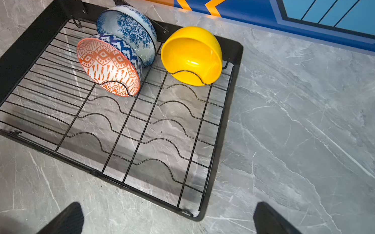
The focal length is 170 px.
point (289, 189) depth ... 30 centimetres
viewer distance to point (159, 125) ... 32 centimetres
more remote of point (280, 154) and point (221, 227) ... Point (280, 154)
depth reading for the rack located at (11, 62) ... 28 centimetres
